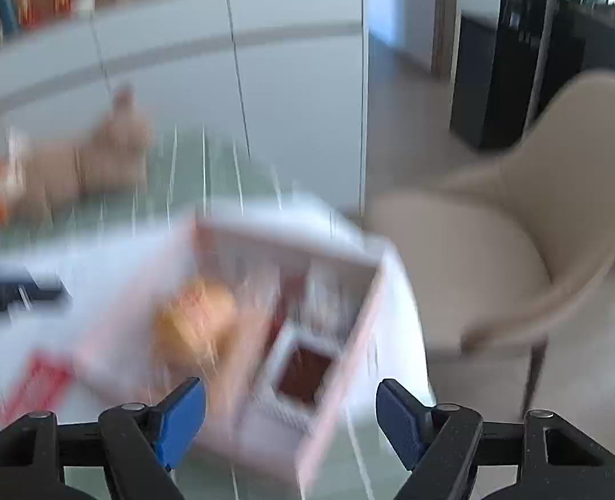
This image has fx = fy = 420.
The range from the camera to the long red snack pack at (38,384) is 13.3 inches.
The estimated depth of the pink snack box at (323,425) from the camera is 10.4 inches.
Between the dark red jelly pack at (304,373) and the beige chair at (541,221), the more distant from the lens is the beige chair.
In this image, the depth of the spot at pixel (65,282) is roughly 17.7 inches.
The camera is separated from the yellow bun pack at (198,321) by 12.7 inches.
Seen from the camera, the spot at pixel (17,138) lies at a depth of 20.1 inches.
